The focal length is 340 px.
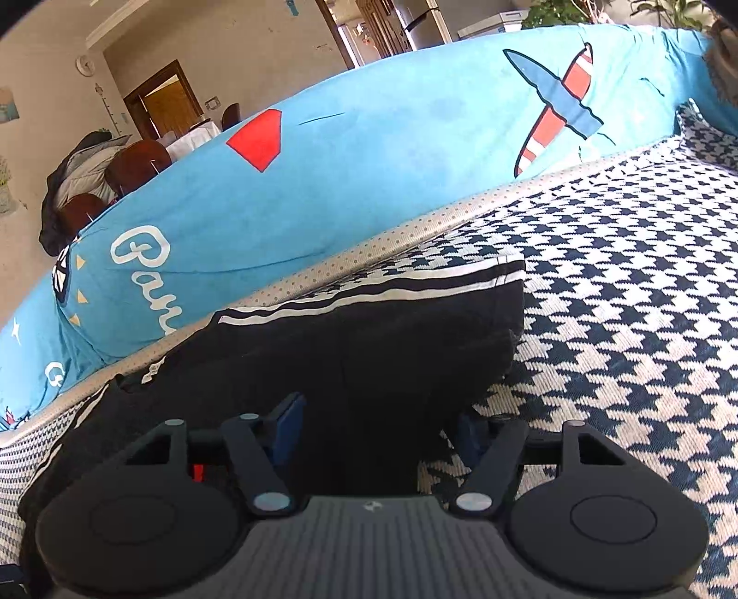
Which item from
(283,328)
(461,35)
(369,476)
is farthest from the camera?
(461,35)

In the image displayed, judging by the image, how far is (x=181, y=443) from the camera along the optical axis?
0.07 m

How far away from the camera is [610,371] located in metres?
0.14

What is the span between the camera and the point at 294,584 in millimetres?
37

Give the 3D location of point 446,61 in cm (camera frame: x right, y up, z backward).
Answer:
(7.3, 25.1, -25.8)

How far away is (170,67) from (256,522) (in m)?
4.66

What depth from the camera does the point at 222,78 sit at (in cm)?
292.7

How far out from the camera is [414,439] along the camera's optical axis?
0.442 feet

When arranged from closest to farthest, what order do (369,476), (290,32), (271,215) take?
(369,476) < (271,215) < (290,32)

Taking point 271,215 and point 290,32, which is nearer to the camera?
point 271,215

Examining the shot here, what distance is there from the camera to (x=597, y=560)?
0.115 ft

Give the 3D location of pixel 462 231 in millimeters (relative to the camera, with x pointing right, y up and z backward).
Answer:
(76, 75, -275)

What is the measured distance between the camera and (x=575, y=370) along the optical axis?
0.14 metres

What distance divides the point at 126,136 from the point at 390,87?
1753 mm

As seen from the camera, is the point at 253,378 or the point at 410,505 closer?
the point at 410,505

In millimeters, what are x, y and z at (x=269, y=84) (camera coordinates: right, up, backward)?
(-1152, 2651, -3077)

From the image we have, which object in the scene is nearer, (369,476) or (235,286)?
(369,476)

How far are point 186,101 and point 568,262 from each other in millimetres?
4452

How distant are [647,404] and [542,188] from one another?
22.5 centimetres

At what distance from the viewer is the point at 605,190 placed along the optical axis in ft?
0.79

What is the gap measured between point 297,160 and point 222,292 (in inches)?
5.98

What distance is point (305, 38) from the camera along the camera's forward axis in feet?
9.27

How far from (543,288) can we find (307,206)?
0.710ft
